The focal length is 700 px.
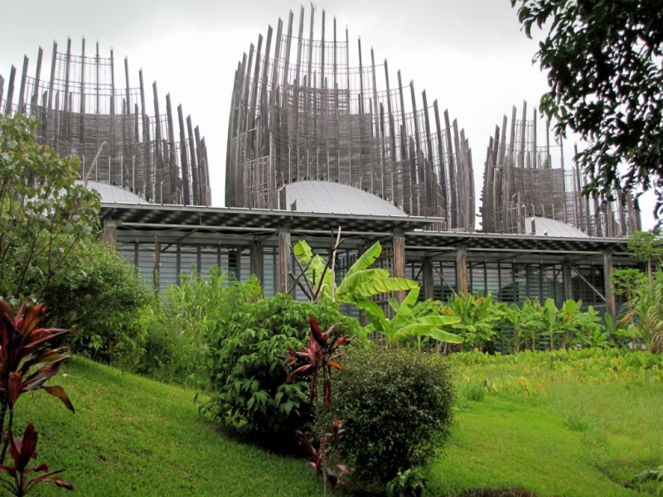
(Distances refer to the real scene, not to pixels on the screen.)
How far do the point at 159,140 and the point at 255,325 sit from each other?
14780mm

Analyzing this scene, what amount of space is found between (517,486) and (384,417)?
6.00ft

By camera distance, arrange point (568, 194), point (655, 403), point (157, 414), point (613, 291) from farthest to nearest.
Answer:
point (568, 194) > point (613, 291) > point (655, 403) > point (157, 414)

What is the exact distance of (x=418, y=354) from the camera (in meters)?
7.12

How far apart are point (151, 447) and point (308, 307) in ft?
7.62

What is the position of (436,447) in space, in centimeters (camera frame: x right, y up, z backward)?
(104, -197, -695)

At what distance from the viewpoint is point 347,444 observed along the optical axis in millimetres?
6930

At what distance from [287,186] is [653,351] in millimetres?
11352

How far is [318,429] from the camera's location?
6.86 meters

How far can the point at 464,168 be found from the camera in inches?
950

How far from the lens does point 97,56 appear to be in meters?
22.5

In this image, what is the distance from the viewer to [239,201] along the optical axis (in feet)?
72.5

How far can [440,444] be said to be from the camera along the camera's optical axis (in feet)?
22.7

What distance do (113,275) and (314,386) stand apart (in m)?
4.41

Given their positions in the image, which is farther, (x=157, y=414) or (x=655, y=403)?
(x=655, y=403)

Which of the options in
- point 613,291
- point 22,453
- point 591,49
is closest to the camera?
point 22,453

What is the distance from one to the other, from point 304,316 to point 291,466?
1674mm

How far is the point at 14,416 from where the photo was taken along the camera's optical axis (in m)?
6.96

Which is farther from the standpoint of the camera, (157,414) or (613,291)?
(613,291)

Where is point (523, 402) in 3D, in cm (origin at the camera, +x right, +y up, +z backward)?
(331, -265, -1209)

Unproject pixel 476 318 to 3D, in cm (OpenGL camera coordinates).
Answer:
(404, -195, -1956)

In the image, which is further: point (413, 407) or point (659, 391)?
point (659, 391)

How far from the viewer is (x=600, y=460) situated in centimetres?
873
